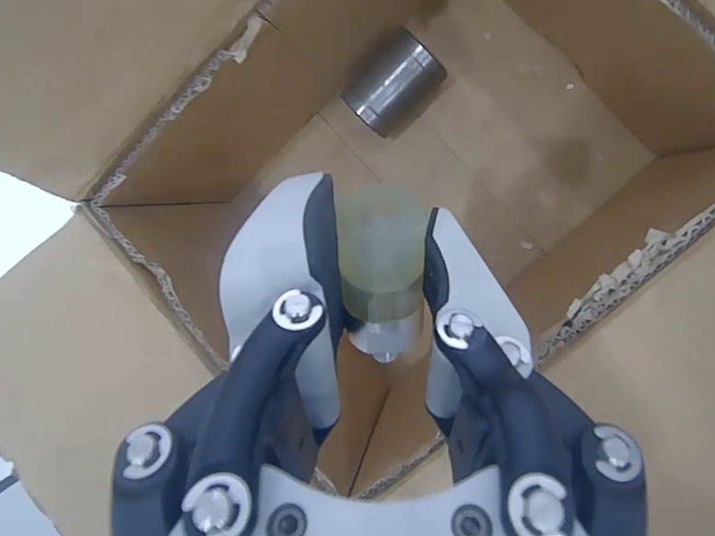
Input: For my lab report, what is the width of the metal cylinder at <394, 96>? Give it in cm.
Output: 6.9 centimeters.
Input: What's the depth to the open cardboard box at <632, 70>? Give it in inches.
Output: 10.7 inches.
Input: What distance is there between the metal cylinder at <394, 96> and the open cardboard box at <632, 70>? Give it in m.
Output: 0.158 meters.
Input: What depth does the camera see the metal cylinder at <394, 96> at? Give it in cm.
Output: 32.5 centimeters.
